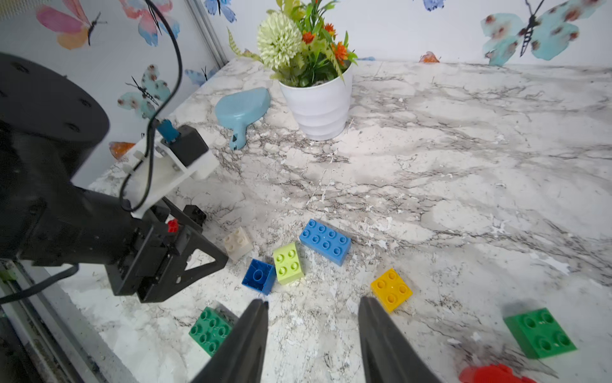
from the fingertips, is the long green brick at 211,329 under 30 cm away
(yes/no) Yes
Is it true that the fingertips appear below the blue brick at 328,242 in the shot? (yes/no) Yes
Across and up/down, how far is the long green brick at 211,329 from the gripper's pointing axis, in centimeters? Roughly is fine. Left 11 cm; down 16 cm
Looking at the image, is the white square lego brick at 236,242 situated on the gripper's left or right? Left
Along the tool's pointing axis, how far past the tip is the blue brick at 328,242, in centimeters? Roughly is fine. 16 cm
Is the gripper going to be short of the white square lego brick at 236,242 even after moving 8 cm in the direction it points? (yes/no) Yes
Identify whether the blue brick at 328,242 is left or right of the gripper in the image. Right
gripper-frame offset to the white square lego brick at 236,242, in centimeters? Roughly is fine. Left 11 cm; down 12 cm; forward 19 cm
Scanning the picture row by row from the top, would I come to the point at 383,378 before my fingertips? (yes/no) No
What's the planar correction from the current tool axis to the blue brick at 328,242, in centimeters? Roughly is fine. Right 3 cm; down 9 cm
